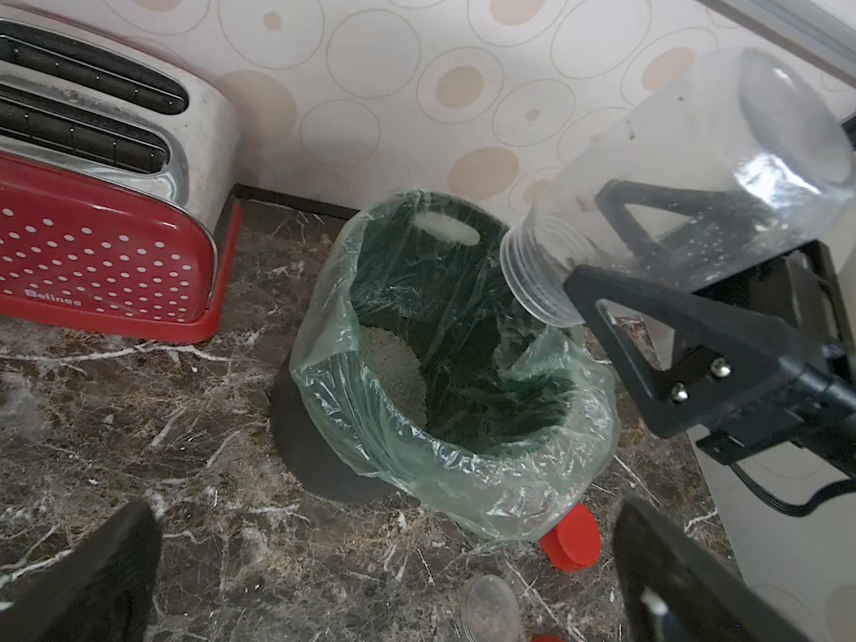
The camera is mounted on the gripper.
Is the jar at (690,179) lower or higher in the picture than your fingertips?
higher

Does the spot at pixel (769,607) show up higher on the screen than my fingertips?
no

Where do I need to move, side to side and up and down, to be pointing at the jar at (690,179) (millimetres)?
right: 107 millimetres / up: 42 millimetres

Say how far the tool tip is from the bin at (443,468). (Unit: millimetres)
183 millimetres

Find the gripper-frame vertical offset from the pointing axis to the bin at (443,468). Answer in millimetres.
down: 128 millimetres

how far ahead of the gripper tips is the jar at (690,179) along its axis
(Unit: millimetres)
93 millimetres

